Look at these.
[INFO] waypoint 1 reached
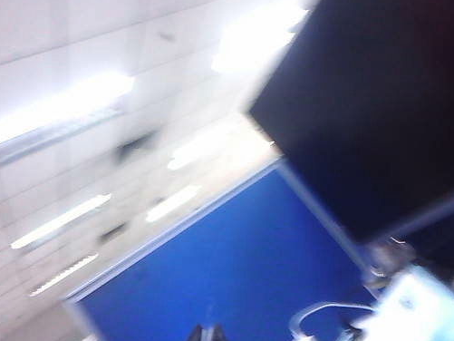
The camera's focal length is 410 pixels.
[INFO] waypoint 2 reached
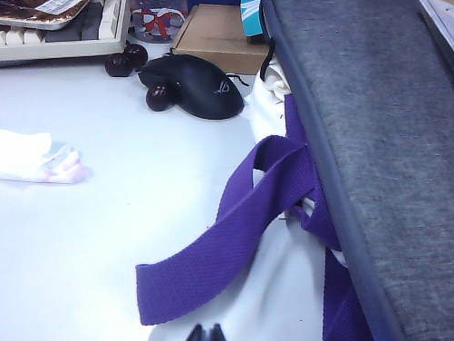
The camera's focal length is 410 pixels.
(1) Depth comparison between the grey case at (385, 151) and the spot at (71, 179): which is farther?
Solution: The spot at (71, 179).
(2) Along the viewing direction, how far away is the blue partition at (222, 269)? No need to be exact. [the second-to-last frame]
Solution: 0.98 meters.
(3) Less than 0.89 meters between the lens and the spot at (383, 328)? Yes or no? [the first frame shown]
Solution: Yes.
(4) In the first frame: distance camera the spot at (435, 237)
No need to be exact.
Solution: 0.77 meters.
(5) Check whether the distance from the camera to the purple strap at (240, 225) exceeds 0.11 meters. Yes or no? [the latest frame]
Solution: Yes.
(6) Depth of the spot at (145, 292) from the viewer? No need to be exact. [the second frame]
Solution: 0.21 meters.
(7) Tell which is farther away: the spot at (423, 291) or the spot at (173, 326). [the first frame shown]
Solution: The spot at (173, 326).
